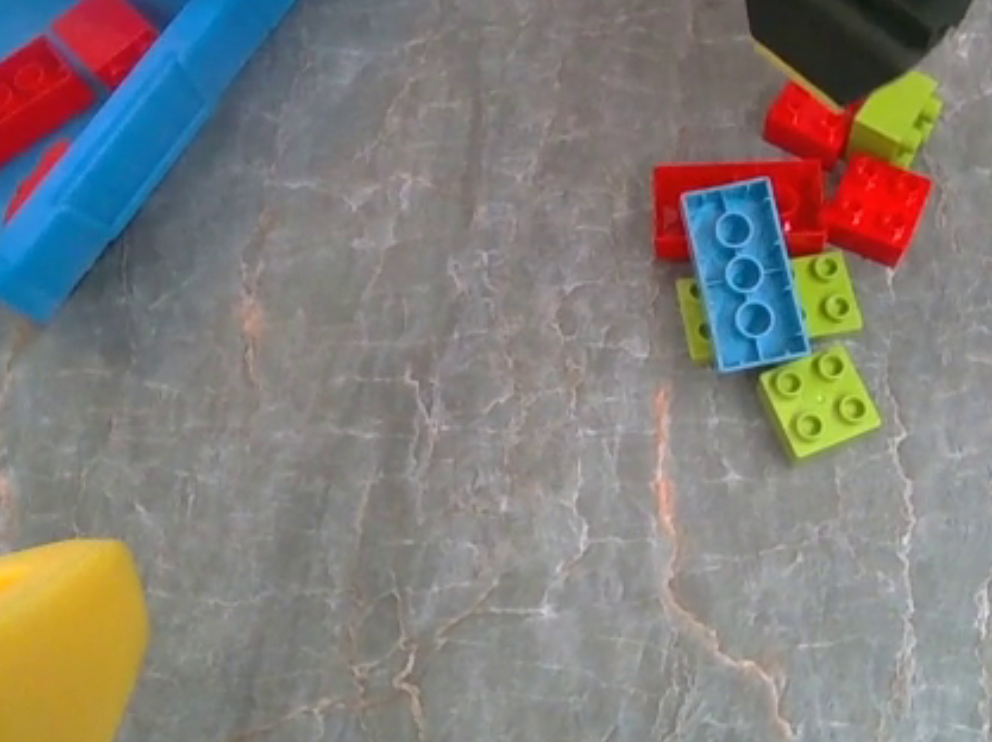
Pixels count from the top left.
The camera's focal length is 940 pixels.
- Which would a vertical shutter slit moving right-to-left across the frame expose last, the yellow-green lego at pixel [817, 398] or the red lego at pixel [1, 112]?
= the red lego
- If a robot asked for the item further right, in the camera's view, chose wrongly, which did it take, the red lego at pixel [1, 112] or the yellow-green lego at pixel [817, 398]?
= the red lego
